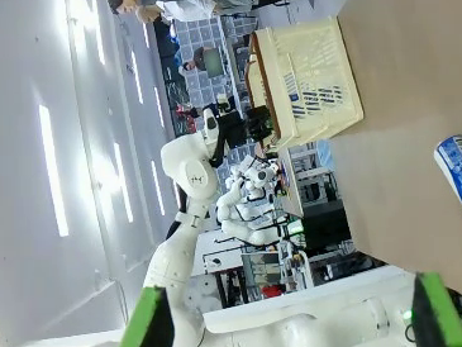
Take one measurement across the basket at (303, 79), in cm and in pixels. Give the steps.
Actual size ≈ 26.6 cm
Edge pixels: (286, 28), (316, 139)
Size in pixels = √((316 - 286)² + (139 - 28)²) = 115 px
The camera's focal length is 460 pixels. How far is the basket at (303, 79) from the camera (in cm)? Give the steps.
Depth = focal length × actual size / size in pixels = 460 × 26.6 / 115 = 106.4 cm
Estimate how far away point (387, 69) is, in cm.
92.0
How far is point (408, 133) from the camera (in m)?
0.895
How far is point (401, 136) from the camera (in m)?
0.929
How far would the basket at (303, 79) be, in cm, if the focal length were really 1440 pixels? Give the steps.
Depth = focal length × actual size / size in pixels = 1440 × 26.6 / 115 = 333.1 cm
